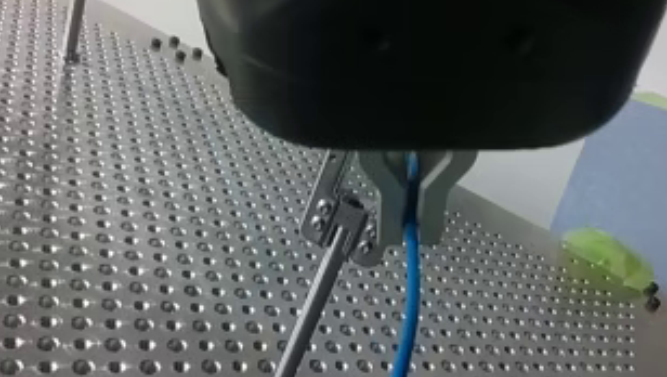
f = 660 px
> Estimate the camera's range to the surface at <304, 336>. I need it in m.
The surface at <304, 336> has a depth from the camera of 0.259 meters.
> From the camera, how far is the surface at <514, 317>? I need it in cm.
The distance from the camera to the surface at <514, 317> is 45.1 centimeters.
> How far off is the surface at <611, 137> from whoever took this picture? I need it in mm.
Measured from the camera, the surface at <611, 137> is 880 millimeters away.
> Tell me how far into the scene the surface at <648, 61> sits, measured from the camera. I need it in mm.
The distance between the lens and the surface at <648, 61> is 1139 millimeters.
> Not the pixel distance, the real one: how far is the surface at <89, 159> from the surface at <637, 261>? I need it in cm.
The actual distance between the surface at <89, 159> and the surface at <637, 261> is close to 44.7 centimeters.
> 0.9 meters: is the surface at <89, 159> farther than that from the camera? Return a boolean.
false
